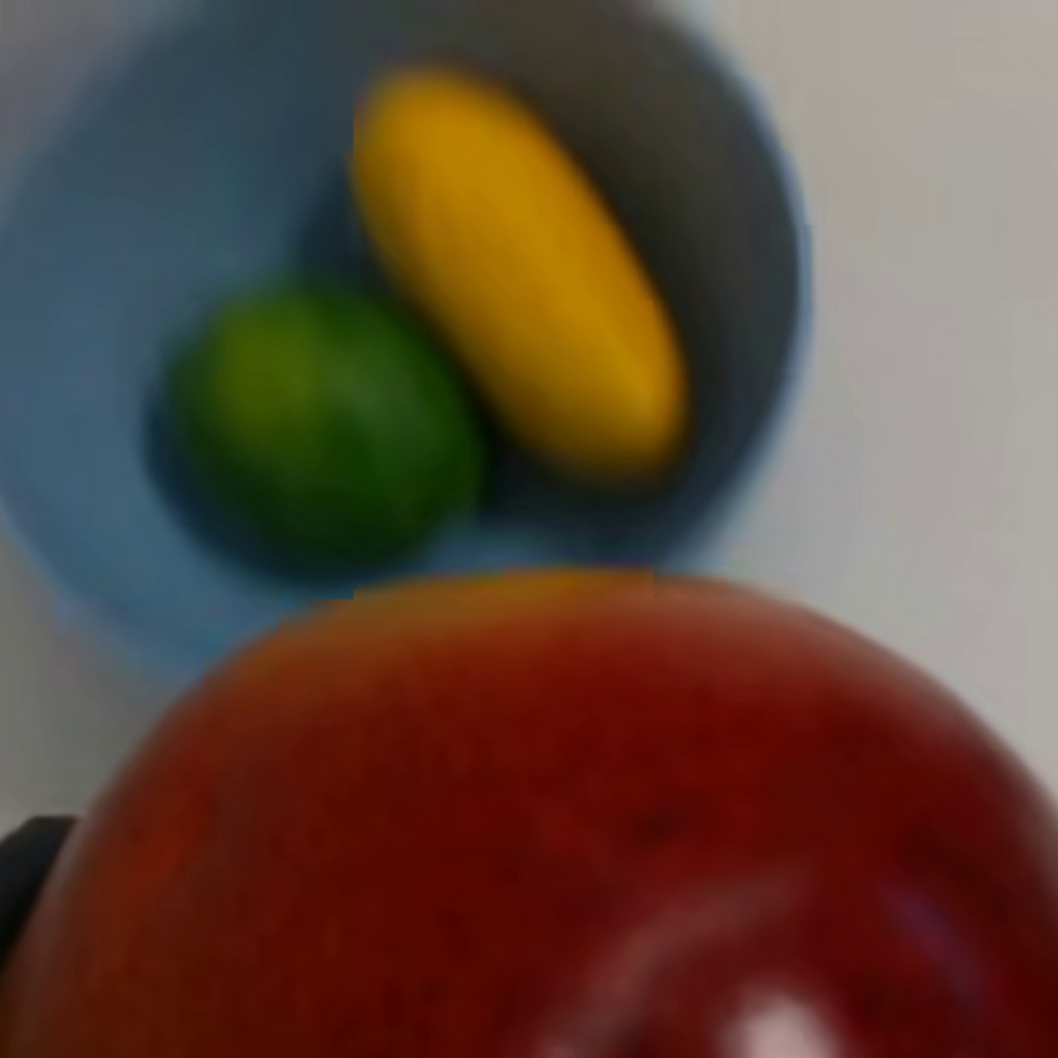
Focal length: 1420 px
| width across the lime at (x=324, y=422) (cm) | 6.7 |
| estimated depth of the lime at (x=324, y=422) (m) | 0.345 |
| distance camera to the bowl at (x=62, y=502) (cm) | 35.2 |
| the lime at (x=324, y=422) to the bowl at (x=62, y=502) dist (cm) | 6.8 |
